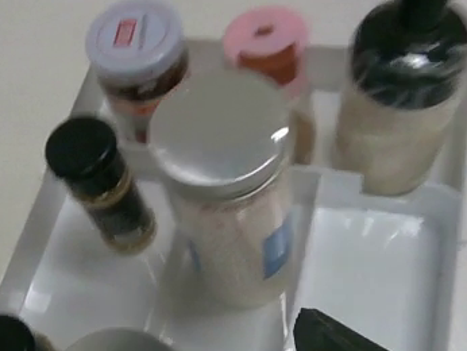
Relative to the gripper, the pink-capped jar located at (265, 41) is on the right.
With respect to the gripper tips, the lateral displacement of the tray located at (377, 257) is 141 mm to the right.
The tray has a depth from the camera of 332 mm.
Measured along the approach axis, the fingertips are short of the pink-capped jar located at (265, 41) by 191 mm.
